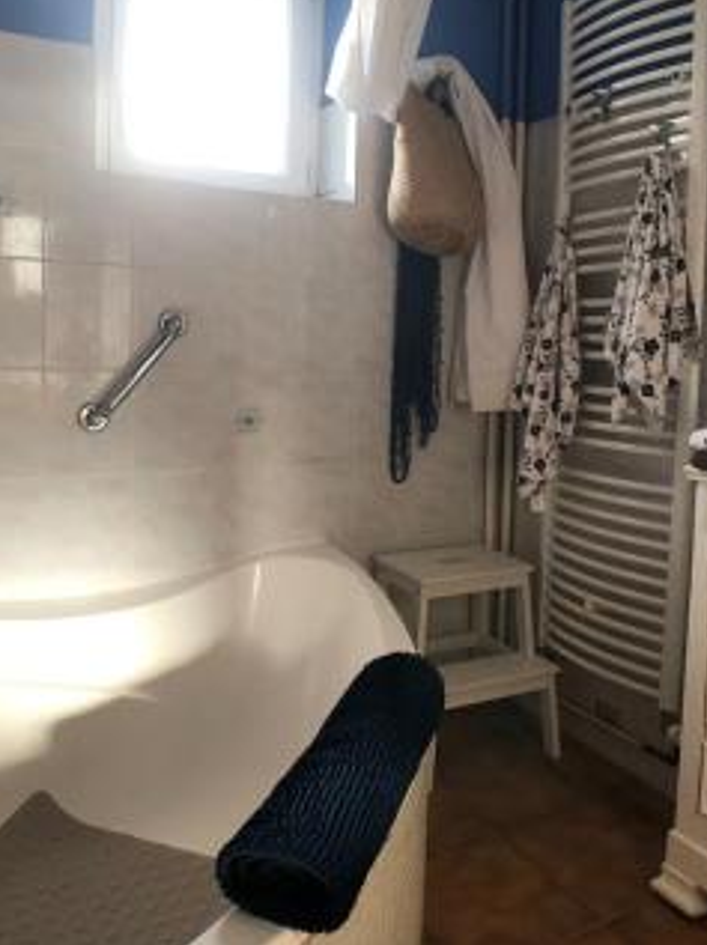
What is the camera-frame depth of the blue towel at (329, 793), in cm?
76.9
